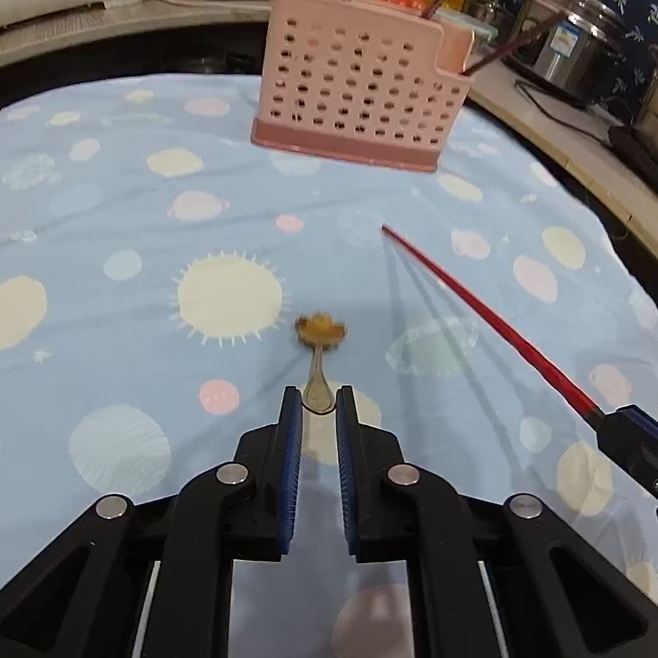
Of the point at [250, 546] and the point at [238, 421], the point at [238, 421] is lower.
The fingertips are 6 centimeters off the table.
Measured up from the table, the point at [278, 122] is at 2 centimeters.
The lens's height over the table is 18 centimeters.
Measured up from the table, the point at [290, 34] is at 10 centimeters.
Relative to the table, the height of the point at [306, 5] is 13 centimeters.
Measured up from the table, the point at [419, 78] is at 9 centimeters.
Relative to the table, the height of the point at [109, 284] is 0 centimeters.
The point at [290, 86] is 6 centimeters above the table.
